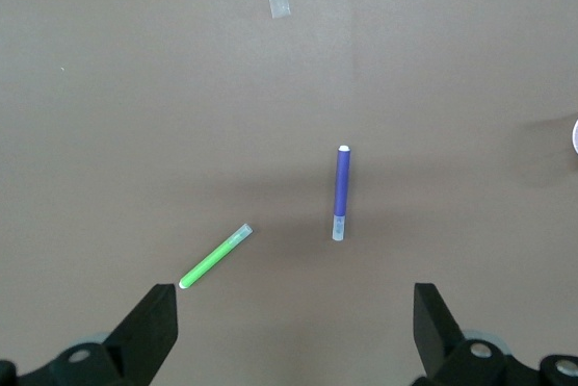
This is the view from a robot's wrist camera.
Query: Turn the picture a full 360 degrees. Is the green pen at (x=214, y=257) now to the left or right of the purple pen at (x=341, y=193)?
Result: left
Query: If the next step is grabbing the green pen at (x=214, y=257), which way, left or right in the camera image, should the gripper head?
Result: left
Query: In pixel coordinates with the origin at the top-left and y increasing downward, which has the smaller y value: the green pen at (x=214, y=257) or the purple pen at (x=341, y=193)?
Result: the purple pen
